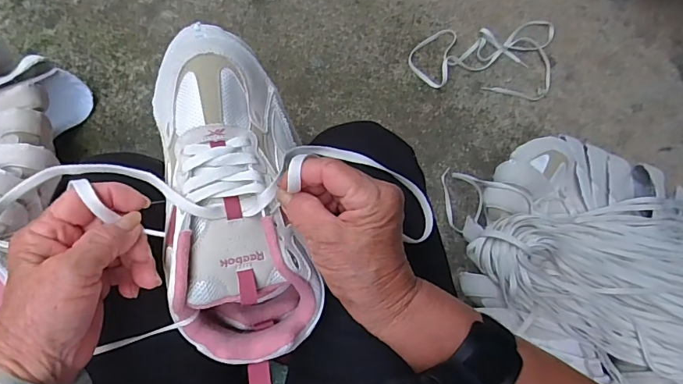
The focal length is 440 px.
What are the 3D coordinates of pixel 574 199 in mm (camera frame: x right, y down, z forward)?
(356, 12, 685)

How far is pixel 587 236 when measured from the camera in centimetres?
64.6

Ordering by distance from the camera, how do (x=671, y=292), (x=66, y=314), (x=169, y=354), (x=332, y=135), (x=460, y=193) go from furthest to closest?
1. (x=460, y=193)
2. (x=671, y=292)
3. (x=332, y=135)
4. (x=169, y=354)
5. (x=66, y=314)

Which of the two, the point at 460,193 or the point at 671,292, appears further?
the point at 460,193

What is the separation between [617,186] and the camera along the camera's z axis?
26.63 inches

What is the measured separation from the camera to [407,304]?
0.863 feet

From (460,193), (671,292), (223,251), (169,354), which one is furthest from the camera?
(460,193)

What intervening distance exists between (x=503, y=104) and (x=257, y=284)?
69.4 cm

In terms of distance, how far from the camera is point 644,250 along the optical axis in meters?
0.64

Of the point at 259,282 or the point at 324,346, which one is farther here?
the point at 324,346

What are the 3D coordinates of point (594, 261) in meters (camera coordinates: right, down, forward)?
(0.357, 0.098, 0.634)

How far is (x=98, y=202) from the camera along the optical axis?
275 millimetres

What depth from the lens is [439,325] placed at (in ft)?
0.84

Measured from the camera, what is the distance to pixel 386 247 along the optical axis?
0.26 metres

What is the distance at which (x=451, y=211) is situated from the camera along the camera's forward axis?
2.636ft

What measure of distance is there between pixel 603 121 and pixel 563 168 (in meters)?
0.25

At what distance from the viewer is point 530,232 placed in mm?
615

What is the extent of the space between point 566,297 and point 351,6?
0.64 meters

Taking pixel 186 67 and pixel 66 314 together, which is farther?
pixel 186 67

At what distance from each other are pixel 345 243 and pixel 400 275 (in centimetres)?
4.0

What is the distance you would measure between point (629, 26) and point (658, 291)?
555 mm

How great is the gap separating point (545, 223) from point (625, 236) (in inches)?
4.70

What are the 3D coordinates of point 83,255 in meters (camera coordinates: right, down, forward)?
(-0.144, 0.036, 0.241)
